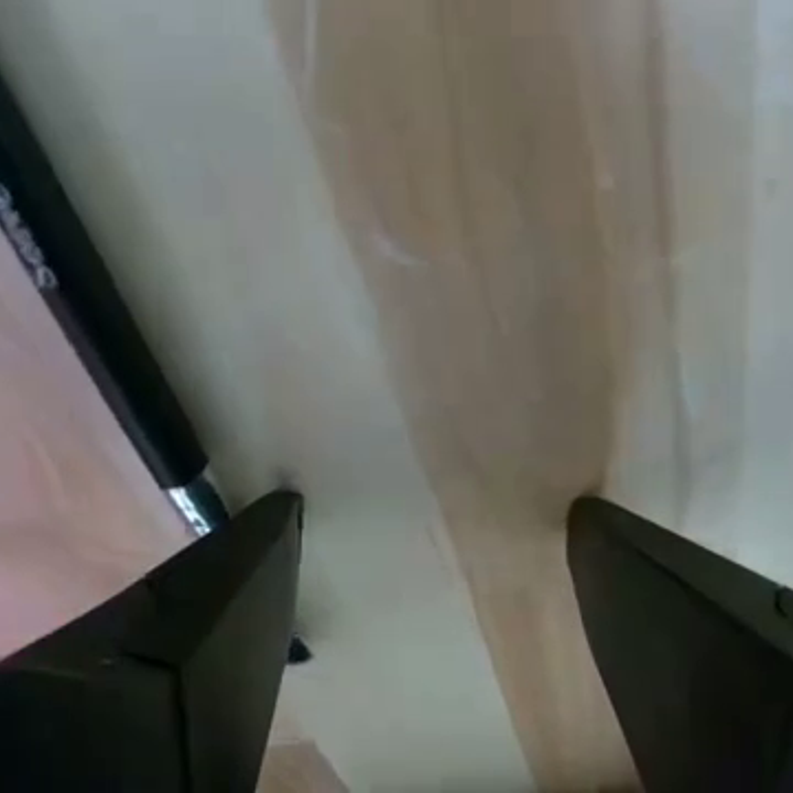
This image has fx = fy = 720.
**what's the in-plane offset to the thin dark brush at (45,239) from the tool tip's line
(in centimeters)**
left: 4.9 centimetres and up: 4.4 centimetres

